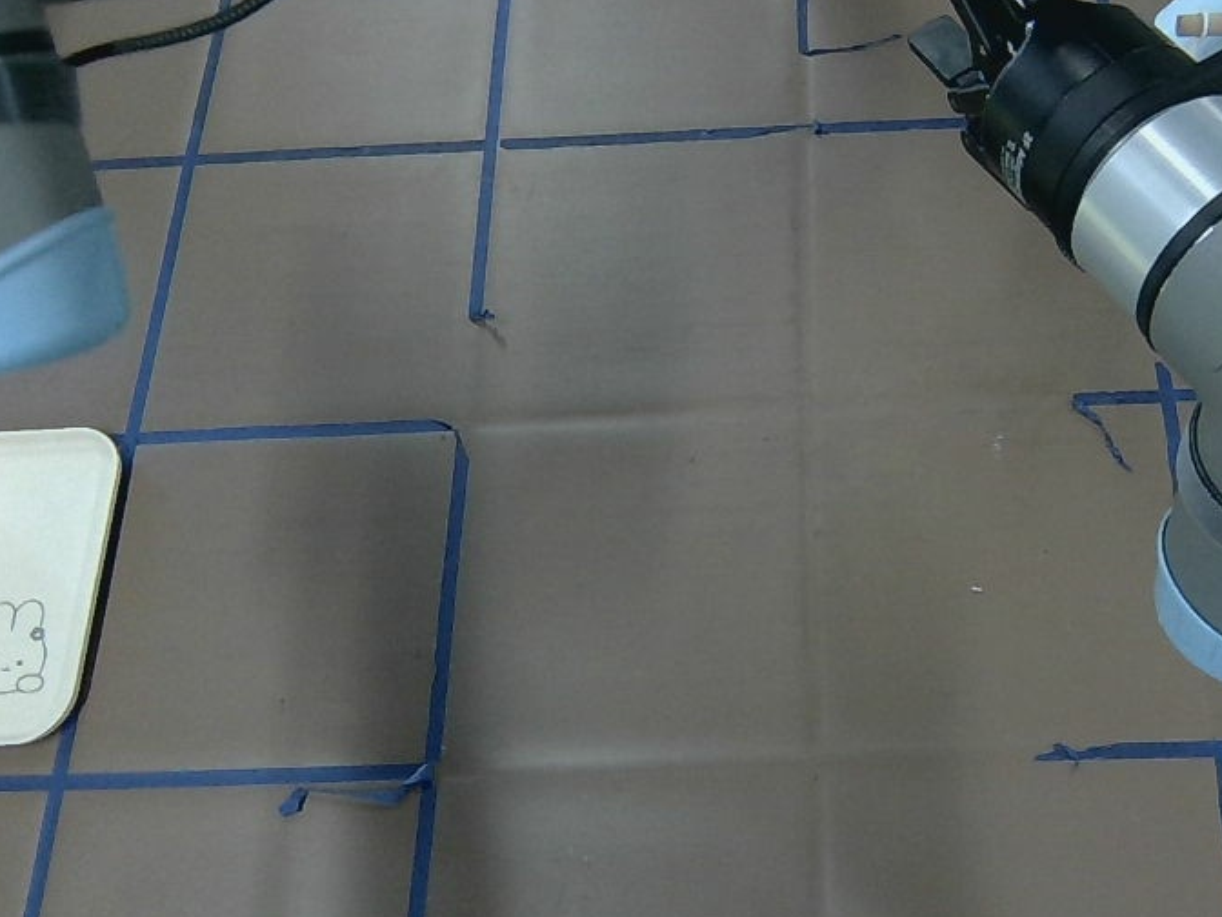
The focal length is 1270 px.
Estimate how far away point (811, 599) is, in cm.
82.9
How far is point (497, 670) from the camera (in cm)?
82.3
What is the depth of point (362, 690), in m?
0.824
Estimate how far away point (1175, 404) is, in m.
0.873
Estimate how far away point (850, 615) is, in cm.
82.4
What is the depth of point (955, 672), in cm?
80.4
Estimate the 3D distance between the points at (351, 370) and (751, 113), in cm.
36.0
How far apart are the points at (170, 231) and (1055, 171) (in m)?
0.791
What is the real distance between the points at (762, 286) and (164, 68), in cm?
54.5
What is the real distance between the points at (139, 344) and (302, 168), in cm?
18.2
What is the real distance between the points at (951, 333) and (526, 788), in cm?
42.0
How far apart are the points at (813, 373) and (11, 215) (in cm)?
54.5
